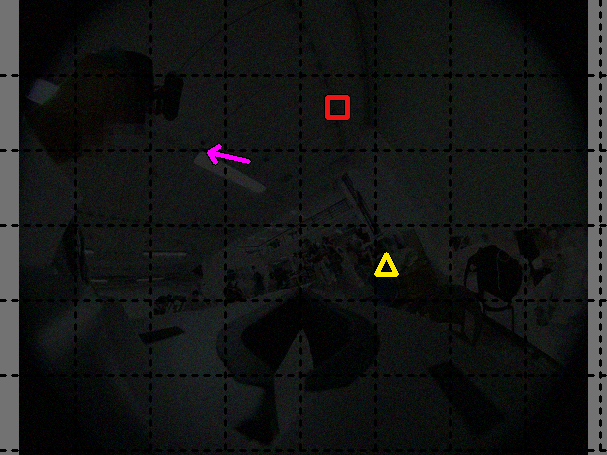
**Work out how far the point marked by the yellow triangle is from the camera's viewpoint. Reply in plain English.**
144 centimeters from the camera.

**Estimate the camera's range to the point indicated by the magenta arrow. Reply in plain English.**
114 centimeters.

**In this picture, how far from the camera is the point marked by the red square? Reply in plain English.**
I'd estimate 141 centimeters.

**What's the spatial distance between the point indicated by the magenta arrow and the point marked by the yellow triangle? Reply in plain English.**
About 234 centimeters.

